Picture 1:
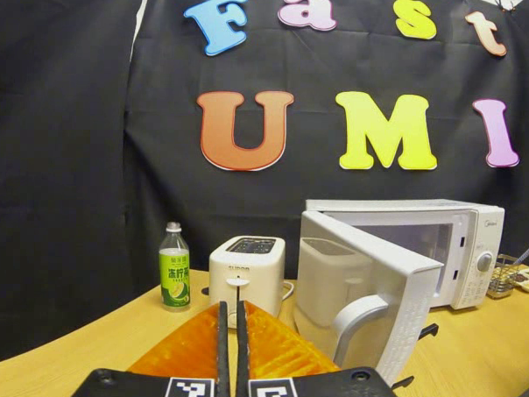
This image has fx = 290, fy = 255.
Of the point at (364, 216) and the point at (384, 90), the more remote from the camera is the point at (384, 90).
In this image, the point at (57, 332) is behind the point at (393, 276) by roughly 0.409 meters.
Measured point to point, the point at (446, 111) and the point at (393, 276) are 0.953 meters apart.
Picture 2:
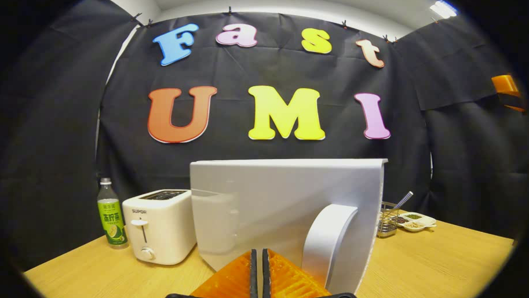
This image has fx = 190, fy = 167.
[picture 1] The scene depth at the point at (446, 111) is 0.804 meters.
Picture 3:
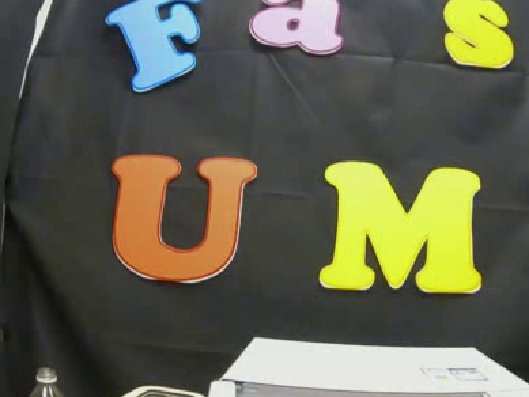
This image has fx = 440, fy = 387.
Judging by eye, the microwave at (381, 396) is 0.440 meters from the camera.
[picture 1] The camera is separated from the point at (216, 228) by 0.834 meters.
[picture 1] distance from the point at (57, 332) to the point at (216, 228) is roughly 0.636 meters
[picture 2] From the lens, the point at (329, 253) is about 0.099 meters away.
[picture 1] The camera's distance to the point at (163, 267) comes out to 0.469 meters.
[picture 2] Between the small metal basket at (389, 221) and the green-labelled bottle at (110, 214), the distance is 0.755 meters.
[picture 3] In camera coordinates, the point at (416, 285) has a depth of 0.838 meters.
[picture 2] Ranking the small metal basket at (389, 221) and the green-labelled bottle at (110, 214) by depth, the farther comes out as the small metal basket.
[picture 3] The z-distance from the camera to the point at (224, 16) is 1.008 meters.
